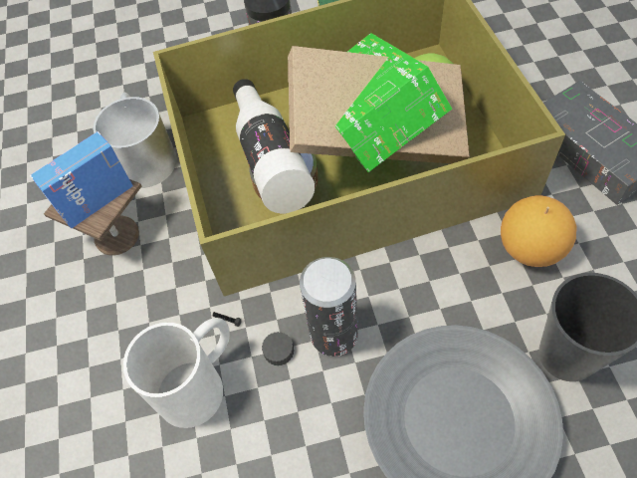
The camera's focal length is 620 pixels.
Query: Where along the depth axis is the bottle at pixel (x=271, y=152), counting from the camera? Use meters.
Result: around 0.686 meters
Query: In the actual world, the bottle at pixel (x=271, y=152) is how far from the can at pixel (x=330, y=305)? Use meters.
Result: around 0.203 meters
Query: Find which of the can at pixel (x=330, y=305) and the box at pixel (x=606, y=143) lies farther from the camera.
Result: the box
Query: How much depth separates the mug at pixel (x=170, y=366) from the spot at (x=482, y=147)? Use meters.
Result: around 0.138 meters
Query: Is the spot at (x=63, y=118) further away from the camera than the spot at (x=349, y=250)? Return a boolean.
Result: true
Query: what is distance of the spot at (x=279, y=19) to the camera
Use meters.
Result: around 0.797 meters
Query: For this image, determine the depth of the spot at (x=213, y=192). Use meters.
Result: around 0.807 meters
